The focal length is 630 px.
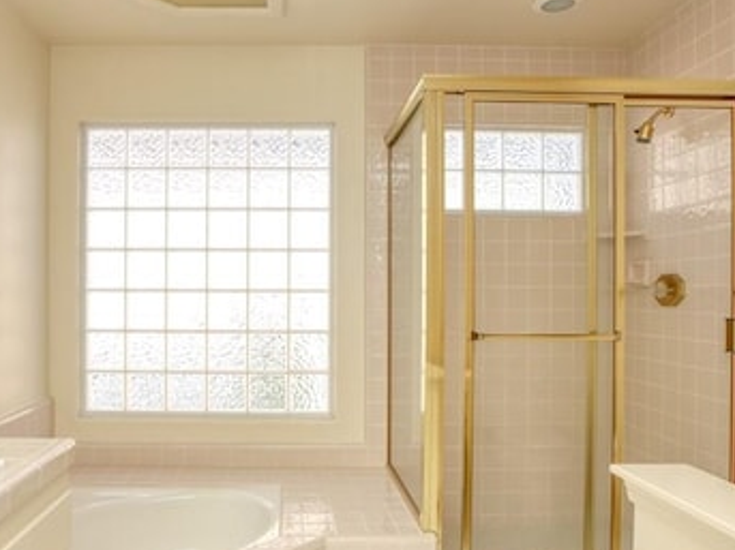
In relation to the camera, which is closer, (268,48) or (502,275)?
(502,275)

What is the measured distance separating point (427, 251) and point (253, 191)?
3.83ft

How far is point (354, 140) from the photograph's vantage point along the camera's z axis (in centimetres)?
303

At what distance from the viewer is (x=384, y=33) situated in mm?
2873

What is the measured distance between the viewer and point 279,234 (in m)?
3.03

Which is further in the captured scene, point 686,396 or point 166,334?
point 166,334

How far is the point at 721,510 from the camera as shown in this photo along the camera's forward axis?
3.55ft

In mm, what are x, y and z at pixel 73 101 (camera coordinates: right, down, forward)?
(-1399, -823, 2863)

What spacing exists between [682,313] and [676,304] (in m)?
0.04

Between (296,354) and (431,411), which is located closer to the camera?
(431,411)

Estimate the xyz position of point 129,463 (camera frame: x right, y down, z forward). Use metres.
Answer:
(-1.13, 0.89, 2.84)

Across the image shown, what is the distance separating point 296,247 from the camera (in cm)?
303

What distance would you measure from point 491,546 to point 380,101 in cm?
198

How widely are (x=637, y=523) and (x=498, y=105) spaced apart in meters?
1.45

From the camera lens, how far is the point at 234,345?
9.82 feet

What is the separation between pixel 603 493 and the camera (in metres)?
2.35

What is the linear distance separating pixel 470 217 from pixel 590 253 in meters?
0.45

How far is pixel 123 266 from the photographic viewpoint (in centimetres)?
295

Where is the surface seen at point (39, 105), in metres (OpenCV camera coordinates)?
(-1.50, -0.77, 2.73)

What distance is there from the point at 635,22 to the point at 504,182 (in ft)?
3.26

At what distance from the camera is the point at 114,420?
2872 millimetres
